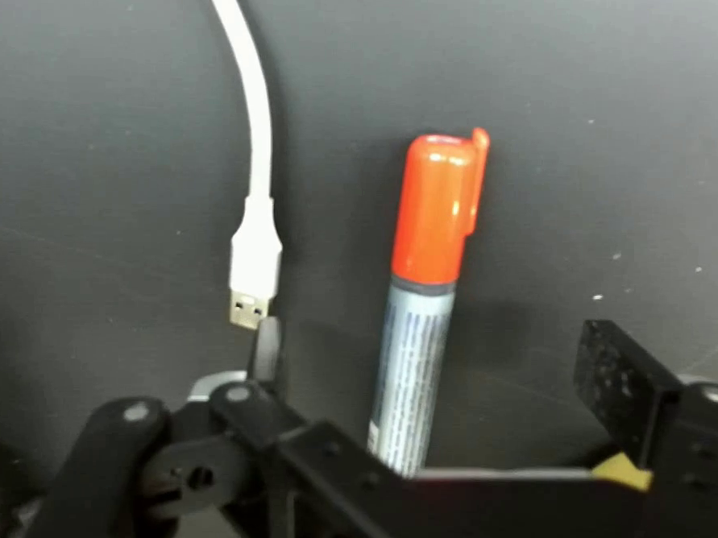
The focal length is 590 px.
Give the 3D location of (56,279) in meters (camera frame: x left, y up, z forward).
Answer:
(0.090, -0.003, 0.171)

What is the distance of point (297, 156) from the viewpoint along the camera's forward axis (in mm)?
160

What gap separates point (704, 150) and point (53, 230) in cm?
18.1

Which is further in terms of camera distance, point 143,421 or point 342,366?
point 342,366

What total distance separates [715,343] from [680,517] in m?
0.12

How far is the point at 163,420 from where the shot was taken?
0.345ft

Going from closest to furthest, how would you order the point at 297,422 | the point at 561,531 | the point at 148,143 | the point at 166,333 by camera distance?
the point at 561,531 → the point at 297,422 → the point at 148,143 → the point at 166,333

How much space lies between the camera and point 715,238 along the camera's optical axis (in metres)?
0.17

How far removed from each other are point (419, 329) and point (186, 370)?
7.6 centimetres

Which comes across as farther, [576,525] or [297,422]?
[297,422]

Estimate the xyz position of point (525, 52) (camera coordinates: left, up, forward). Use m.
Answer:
(-0.042, 0.055, 0.153)

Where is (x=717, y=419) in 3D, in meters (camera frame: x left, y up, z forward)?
(-0.066, -0.028, 0.112)

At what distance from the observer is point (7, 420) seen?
18.9cm

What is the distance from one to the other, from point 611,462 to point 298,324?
0.11 m

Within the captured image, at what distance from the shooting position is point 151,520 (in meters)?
0.10

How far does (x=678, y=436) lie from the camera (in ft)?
0.32

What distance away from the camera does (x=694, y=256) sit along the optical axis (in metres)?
0.17

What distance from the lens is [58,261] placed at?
16.9 cm

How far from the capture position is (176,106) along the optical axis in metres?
0.15

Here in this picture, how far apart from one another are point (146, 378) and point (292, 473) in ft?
0.36

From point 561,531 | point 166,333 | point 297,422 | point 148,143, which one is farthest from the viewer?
point 166,333

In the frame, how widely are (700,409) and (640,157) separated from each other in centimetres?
7.5
